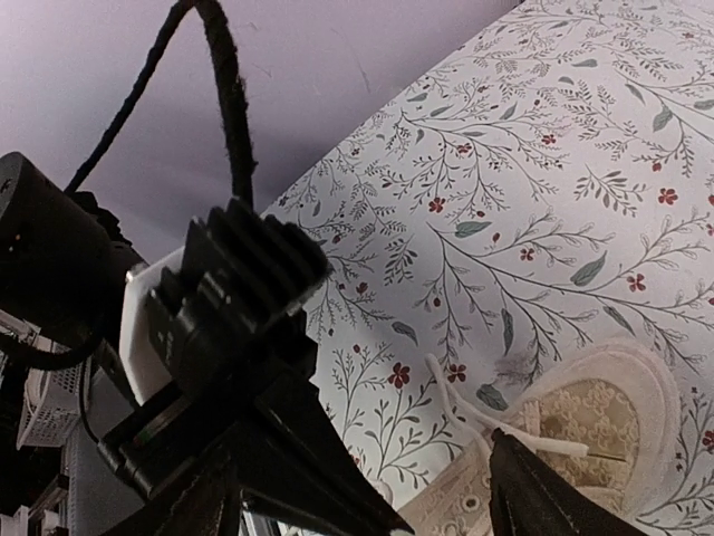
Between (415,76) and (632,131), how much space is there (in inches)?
15.81

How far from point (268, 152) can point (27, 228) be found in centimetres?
50.4

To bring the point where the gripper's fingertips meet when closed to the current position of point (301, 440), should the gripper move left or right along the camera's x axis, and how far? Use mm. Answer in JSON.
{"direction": "left", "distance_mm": 21}

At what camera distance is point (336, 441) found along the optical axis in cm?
12.4

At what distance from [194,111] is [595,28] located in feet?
1.841

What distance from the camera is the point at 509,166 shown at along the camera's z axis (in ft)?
1.061

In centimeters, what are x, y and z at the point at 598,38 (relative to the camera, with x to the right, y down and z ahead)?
(29.1, -27.5, 34.0)

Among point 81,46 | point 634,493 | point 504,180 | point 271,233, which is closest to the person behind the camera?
point 271,233

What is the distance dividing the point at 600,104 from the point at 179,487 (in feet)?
1.350

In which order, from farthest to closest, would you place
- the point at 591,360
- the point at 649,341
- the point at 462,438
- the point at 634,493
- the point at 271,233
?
1. the point at 462,438
2. the point at 649,341
3. the point at 591,360
4. the point at 634,493
5. the point at 271,233

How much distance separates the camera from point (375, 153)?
18.06 inches

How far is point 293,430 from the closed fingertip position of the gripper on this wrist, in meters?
0.035

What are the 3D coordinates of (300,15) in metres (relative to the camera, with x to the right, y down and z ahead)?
(-0.083, -0.358, 0.459)

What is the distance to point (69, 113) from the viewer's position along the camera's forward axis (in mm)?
405

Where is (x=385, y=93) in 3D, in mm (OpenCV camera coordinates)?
(44, -282, 580)

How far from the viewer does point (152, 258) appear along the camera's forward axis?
601mm

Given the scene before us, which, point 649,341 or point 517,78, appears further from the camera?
point 517,78

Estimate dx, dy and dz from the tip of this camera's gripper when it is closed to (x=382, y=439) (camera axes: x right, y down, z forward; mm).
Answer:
(15, 73, 162)

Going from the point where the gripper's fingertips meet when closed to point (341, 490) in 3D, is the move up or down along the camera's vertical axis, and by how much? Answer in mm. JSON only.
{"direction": "down", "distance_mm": 24}

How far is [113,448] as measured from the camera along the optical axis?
3.82 inches

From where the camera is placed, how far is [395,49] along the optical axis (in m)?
0.541

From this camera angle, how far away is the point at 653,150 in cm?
24.0

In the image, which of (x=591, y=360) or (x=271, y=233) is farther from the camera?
(x=591, y=360)

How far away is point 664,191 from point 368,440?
0.293 meters

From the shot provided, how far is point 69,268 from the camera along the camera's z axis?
0.388 feet

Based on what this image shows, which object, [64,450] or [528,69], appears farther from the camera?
[64,450]

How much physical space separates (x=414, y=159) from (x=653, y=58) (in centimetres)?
30.2
